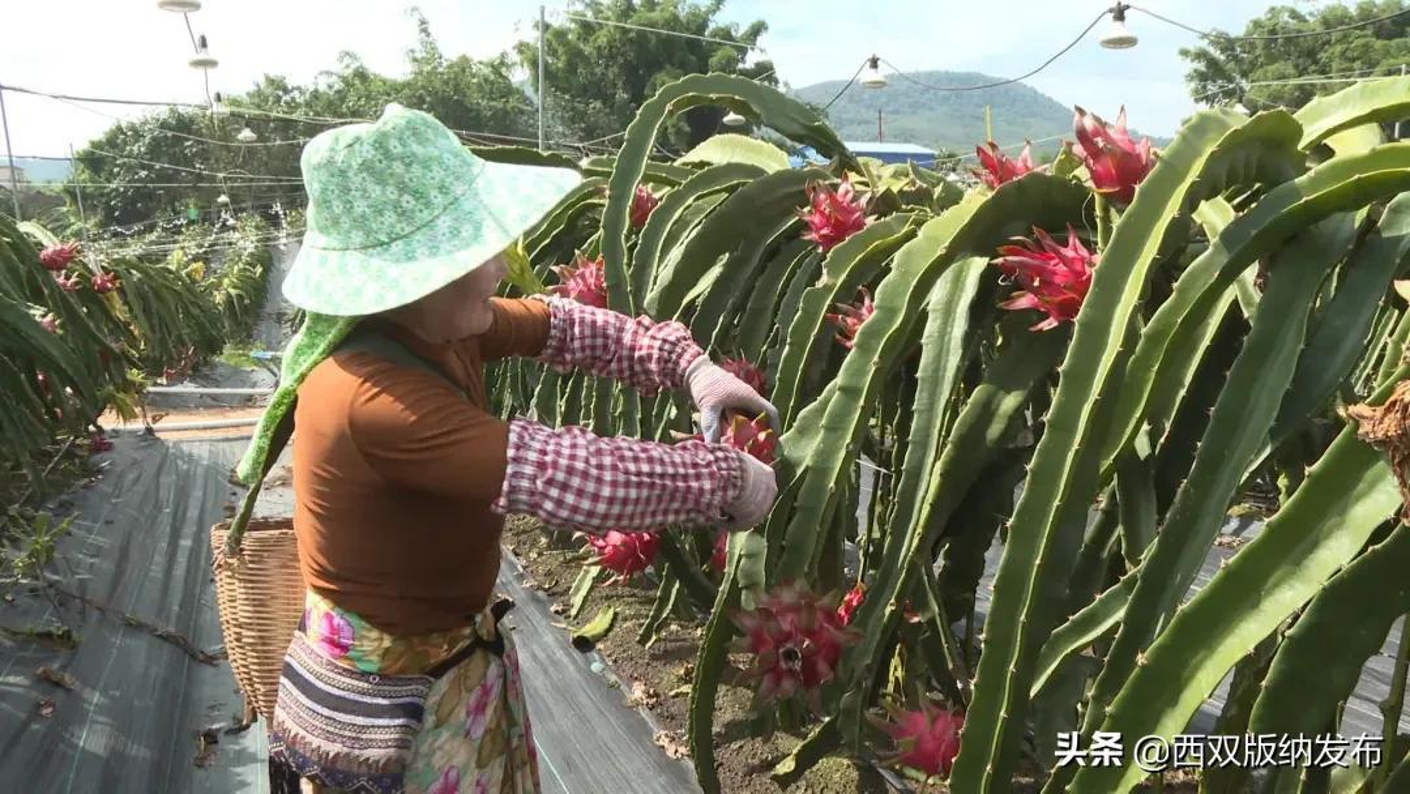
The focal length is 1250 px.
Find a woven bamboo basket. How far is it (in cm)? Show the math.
Pixel: (259, 603)
Edge pixels: (259, 519), (266, 722)
Span in the image = √((266 - 259)² + (722 - 519)²) = 203 px
True span ≈ 31.8 cm
Depth = focal length × true span / span in the image = 1250 × 31.8 / 203 = 195.8 cm
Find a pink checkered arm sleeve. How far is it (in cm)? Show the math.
Pixel: (615, 481)
Edge pixels: (505, 473), (739, 487)
Span in the image = √((739 - 505)² + (487 - 473)²) = 234 px
True span ≈ 25.0 cm
Depth = focal length × true span / span in the image = 1250 × 25.0 / 234 = 133.5 cm
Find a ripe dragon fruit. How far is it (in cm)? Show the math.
Pixel: (791, 641)
Edge pixels: (787, 698), (795, 584)
Span in the image = √((795 - 787)² + (698 - 584)²) = 114 px
True span ≈ 15.0 cm
Depth = focal length × true span / span in the image = 1250 × 15.0 / 114 = 164.5 cm
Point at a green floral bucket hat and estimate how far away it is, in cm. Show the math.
Pixel: (405, 212)
Edge pixels: (300, 248), (577, 173)
Span in the image = √((577 - 300)² + (248 - 173)²) = 287 px
True span ≈ 32.3 cm
Depth = focal length × true span / span in the image = 1250 × 32.3 / 287 = 140.7 cm
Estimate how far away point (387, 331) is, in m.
1.449
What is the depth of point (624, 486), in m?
1.329
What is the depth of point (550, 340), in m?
1.803
